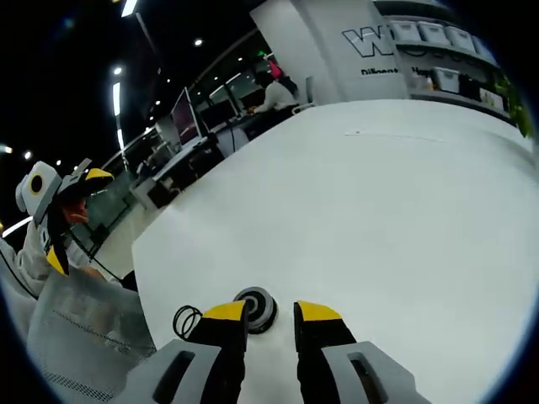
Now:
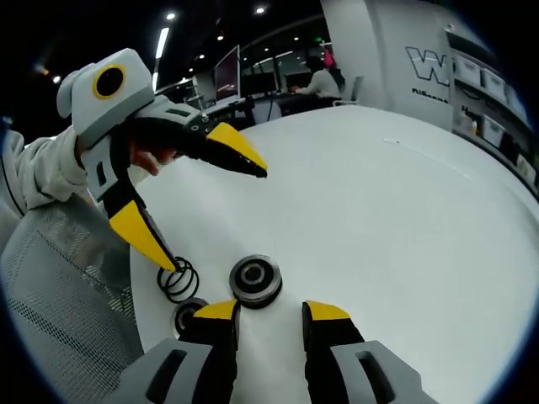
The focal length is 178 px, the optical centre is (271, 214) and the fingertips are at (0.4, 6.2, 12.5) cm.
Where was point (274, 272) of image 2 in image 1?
[266, 300]
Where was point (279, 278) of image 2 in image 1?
[271, 303]
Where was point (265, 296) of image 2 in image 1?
[263, 321]
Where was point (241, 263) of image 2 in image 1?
[238, 297]
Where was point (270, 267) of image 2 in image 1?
[262, 296]
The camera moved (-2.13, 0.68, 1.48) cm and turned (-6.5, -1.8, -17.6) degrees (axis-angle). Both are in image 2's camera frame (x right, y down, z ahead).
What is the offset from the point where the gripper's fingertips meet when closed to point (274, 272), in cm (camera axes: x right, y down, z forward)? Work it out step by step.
Match in image 1: (266, 300)
Lens distortion: too large to triangulate
Depth ≈ 13.2 cm
Right of the camera = (x - centre x) * depth / focal length = (274 - 271) * 13.2 / 178 = 0.2 cm
Down from the camera = (y - centre y) * depth / focal length = (272 - 214) * 13.2 / 178 = 4.3 cm
From the fingertips = (right, down, depth) - fingertips = (0.2, 4.3, 13.2) - (0.4, 6.2, 12.5) = (-0.2, -1.9, 0.7) cm
Between the fingers? maybe
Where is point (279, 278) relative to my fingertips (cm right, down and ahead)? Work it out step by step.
Match in image 1: (271, 303)
Lens distortion: too large to triangulate
Depth ≈ 13.1 cm
Right of the camera ≈ 0.6 cm
Down from the camera ≈ 4.9 cm
From the fingertips = (right, down, depth) - fingertips = (0.6, 4.9, 13.1) - (0.4, 6.2, 12.5) = (0.2, -1.3, 0.6) cm
Between the fingers? maybe
